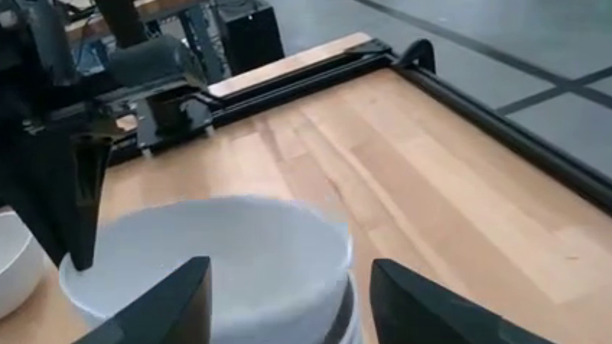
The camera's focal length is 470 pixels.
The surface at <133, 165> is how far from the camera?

In camera coordinates, the surface at <133, 165> has a depth of 70.6 centimetres.

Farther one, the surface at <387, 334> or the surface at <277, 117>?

Of the surface at <387, 334> and the surface at <277, 117>, the one farther from the camera is the surface at <277, 117>.

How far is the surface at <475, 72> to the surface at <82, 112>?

The surface at <475, 72> and the surface at <82, 112> sit about 245.5 centimetres from each other.

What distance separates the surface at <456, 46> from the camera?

The distance between the lens and the surface at <456, 46> is 273.9 centimetres.

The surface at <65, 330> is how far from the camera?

The surface at <65, 330> is at a depth of 45.5 centimetres.

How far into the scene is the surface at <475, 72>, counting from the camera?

Measured from the camera, the surface at <475, 72> is 245.2 centimetres away.

